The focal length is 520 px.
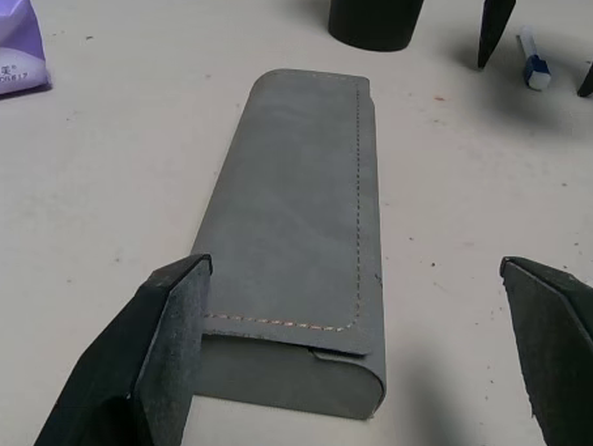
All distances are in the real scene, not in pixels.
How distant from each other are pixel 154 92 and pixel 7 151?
79mm

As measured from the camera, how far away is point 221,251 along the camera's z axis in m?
0.144

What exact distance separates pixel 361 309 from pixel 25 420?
3.50 inches

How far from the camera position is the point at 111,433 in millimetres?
74

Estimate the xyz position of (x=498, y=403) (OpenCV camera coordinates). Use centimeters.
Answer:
(5.9, 5.2, 14.8)

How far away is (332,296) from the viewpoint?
5.39 inches

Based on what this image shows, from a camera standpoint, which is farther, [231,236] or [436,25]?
[436,25]

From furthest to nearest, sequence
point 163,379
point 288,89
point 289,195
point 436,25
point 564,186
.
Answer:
1. point 436,25
2. point 564,186
3. point 288,89
4. point 289,195
5. point 163,379

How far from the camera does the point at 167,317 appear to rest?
0.304 feet

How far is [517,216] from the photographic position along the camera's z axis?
0.219 m

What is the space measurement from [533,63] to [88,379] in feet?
1.111

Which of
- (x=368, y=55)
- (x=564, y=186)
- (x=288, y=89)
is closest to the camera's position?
(x=288, y=89)

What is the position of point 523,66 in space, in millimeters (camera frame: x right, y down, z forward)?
(159, -110, 354)

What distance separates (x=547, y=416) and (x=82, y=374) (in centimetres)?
8.1

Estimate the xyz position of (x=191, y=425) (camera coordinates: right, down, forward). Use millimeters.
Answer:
(-27, 52, 133)

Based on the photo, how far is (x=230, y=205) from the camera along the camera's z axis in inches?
6.31

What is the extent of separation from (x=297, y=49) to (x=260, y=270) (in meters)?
0.224

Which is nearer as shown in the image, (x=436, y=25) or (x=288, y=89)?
(x=288, y=89)

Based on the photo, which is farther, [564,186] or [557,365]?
[564,186]

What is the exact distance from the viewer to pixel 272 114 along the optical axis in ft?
0.668

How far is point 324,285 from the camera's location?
13.9 cm

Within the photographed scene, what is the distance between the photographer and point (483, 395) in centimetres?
15.0

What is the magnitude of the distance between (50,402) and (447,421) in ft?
0.348
